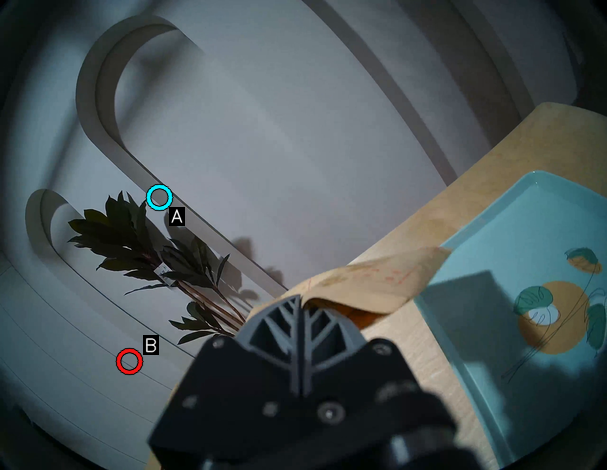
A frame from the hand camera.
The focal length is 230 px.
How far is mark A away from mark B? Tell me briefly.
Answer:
The distance is about 1.77 m.
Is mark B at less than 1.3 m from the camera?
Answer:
No.
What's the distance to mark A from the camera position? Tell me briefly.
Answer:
Depth: 1.33 m.
